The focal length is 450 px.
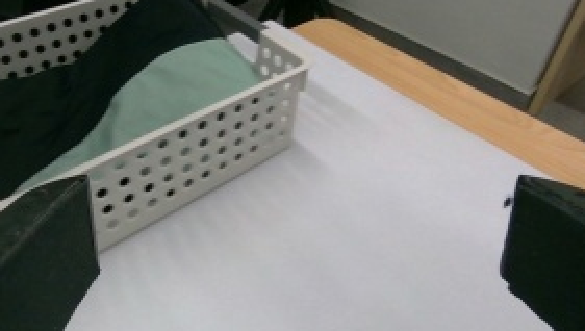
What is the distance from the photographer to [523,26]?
1341mm

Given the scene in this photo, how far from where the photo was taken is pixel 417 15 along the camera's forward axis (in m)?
1.573

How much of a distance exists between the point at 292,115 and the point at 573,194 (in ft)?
0.924

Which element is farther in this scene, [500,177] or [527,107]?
[527,107]

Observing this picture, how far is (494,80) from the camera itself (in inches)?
58.40

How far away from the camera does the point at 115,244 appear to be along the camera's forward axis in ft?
1.004

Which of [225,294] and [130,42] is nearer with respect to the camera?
[225,294]

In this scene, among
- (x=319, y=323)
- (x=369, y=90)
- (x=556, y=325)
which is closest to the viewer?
(x=556, y=325)

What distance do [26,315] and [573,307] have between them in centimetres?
9.0

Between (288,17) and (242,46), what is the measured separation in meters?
1.120

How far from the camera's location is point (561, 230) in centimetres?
8.4

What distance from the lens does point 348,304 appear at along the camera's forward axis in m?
0.284

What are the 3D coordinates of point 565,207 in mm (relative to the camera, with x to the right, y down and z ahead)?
(48, 7, 84)

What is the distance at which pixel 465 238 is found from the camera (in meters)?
0.327

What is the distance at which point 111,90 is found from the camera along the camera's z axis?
33.3 centimetres

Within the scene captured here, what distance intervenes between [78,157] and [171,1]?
15.4 cm

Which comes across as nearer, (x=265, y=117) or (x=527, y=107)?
(x=265, y=117)

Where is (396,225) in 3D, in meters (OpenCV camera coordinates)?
(0.074, 0.043, 0.332)

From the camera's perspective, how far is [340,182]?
0.362 meters

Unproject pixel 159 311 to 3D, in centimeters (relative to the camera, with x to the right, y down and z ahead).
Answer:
(-8.2, 9.0, 27.3)

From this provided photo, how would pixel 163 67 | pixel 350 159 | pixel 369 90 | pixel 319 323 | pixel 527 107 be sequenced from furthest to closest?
pixel 527 107, pixel 369 90, pixel 350 159, pixel 163 67, pixel 319 323

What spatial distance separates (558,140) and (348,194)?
22.9 centimetres

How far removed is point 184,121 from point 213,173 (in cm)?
6.7
